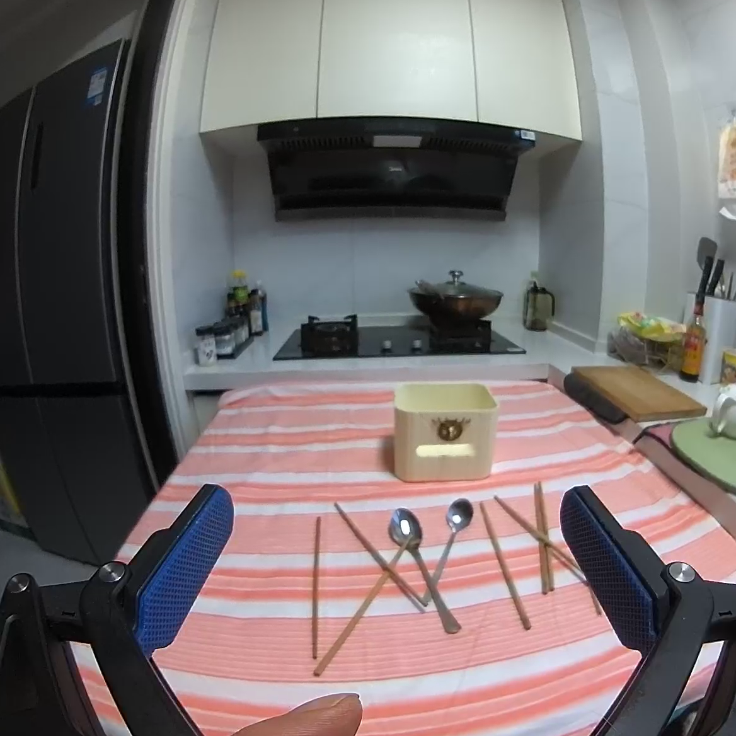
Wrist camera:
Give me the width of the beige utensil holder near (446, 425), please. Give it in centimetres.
Best guess: 15.8cm.
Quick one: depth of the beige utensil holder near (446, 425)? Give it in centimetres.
Looks like 58.0cm.
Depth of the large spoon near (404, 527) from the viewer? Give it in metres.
0.478m from the camera.
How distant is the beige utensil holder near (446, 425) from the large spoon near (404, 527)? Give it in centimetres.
I get 17.2cm.
